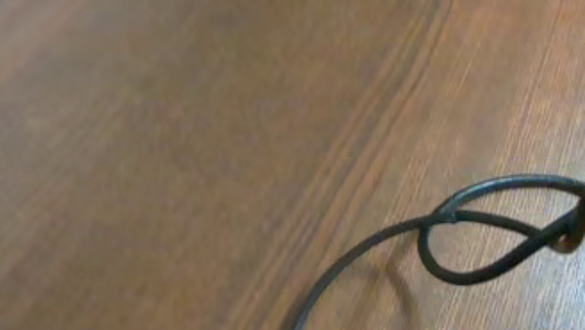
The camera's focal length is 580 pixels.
1. Roughly how far is the point at [477, 154] from the point at [562, 29] in the actual scene in metres? Reply in plain English.
Going straight from the point at [477, 154] to the point at [562, 29] covers 0.139 m.
2. What's the depth of the point at [562, 29] in this frame in metres? Reply in plain English.
The camera is separated from the point at [562, 29] by 0.414 m.
3. What depth would a depth sensor at the camera report for the point at [507, 113] in metres? Reply in plain English.
As far as I can tell, the point at [507, 113] is 0.369 m from the camera.
4. Depth ordering question: the point at [13, 279] in front of the point at [204, 125] relative to the camera? (yes/no)
Yes
5. Guess how far the point at [357, 259] is from the lens. In metres, please. Reply in plain English.
As far as I can tell, the point at [357, 259] is 0.312 m from the camera.
6. Say the depth of the point at [500, 163]. In metres, please. Reply in plain English.
From where the picture was taken, the point at [500, 163] is about 0.344 m away.
